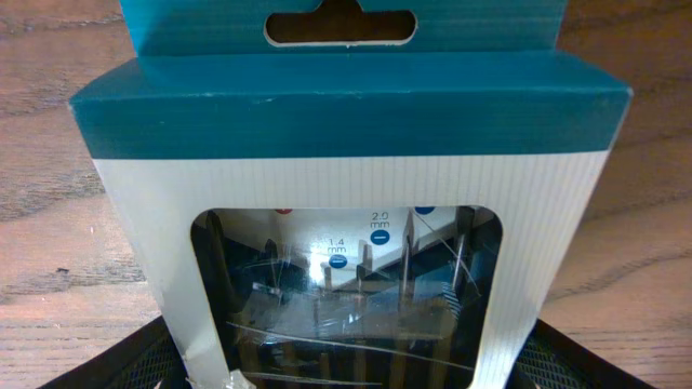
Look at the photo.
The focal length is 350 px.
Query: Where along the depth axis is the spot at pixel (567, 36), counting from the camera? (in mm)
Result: 63 mm
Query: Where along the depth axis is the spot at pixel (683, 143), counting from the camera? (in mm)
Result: 73 mm
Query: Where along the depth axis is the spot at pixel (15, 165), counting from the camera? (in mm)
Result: 76 mm
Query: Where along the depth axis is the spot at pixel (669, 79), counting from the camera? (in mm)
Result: 67 mm
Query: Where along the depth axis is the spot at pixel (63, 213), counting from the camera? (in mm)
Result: 82 mm
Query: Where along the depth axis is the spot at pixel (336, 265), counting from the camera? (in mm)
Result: 77 mm
